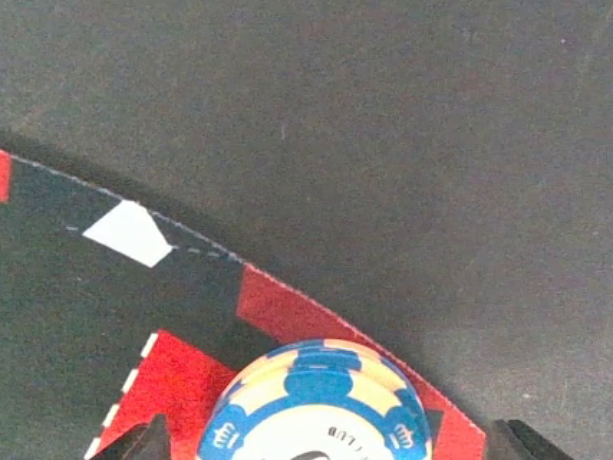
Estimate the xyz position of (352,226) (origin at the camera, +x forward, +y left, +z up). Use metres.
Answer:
(0.102, -0.008, 0.001)

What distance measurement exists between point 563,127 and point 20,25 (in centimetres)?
9.5

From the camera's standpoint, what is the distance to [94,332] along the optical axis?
9.8 cm

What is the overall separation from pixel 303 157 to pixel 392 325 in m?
0.035

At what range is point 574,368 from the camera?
0.361 feet

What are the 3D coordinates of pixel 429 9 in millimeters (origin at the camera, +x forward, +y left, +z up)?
(98, -21, 38)

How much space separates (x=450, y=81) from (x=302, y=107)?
0.087 feet

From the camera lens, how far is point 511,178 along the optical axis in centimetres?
10.3

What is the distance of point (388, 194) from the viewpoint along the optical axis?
102 millimetres

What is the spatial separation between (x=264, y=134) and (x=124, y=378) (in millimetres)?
50

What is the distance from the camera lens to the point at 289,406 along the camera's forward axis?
89mm

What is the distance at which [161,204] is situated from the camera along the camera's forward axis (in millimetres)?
98

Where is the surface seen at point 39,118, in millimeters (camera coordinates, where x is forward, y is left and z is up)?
(95, 45, 19)

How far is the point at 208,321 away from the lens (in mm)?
100

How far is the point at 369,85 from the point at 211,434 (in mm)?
64

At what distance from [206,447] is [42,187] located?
5.1 cm

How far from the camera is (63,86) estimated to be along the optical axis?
0.094 metres

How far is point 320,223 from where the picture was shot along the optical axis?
0.101 metres
